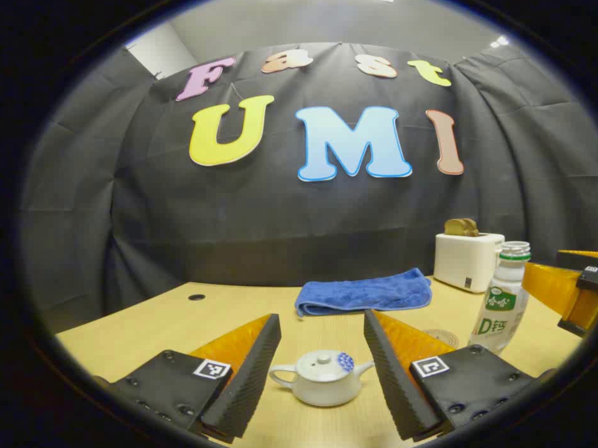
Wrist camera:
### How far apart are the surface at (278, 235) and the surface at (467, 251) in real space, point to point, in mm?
624

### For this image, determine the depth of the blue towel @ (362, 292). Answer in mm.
514

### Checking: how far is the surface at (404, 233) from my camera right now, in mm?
689

